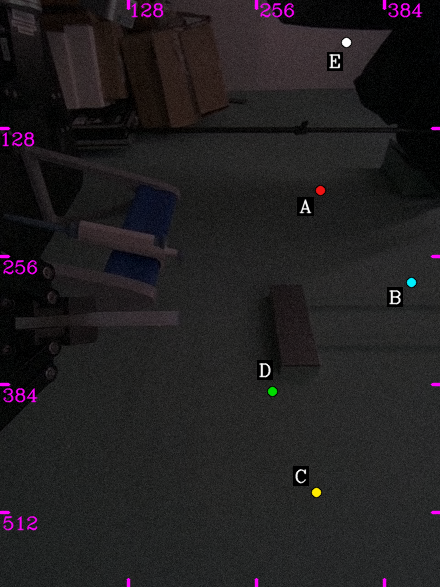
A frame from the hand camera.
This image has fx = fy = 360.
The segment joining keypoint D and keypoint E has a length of 2.386 metres.
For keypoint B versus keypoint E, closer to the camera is keypoint B.
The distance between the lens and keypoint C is 0.631 metres.
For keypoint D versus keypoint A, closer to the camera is keypoint D.
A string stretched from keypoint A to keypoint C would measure 1.089 metres.
